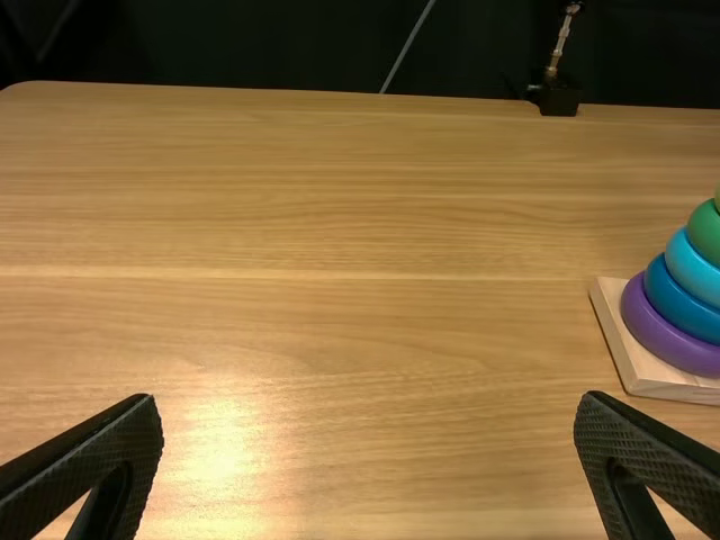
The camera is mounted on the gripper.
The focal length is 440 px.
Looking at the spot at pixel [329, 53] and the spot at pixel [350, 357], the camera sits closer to the spot at pixel [350, 357].
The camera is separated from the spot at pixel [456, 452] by 22.1 cm.
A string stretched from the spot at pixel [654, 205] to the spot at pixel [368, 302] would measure 30.4 cm.
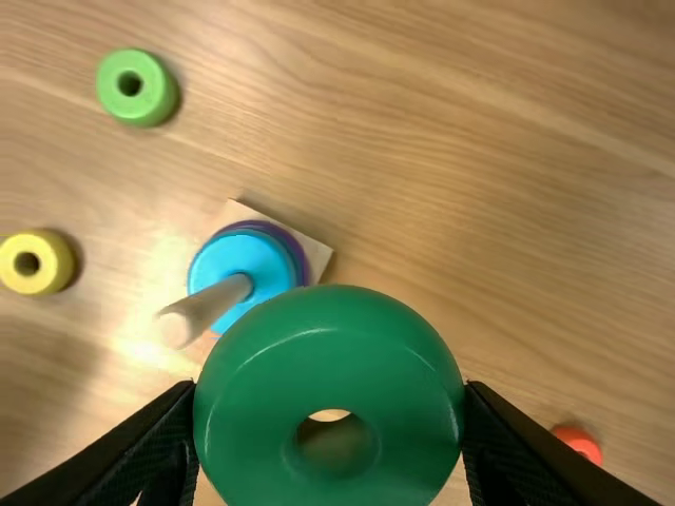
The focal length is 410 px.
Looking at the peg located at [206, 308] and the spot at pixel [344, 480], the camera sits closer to the spot at pixel [344, 480].
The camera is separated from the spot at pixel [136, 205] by 30.5 cm.
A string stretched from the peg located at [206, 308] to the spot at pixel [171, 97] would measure 20.7 cm.
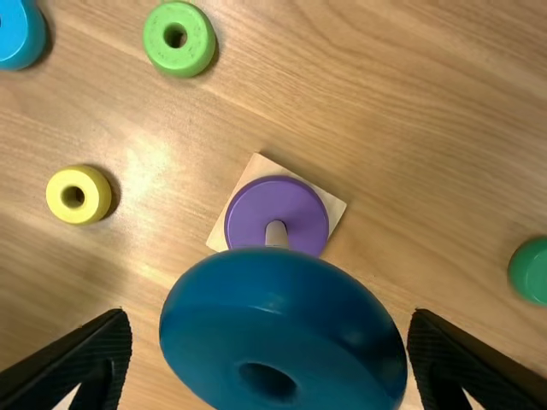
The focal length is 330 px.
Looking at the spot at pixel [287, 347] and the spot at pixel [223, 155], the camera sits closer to the spot at pixel [287, 347].
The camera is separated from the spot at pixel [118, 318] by 8.9 cm.
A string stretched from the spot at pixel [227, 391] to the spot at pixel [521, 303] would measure 30.8 cm.
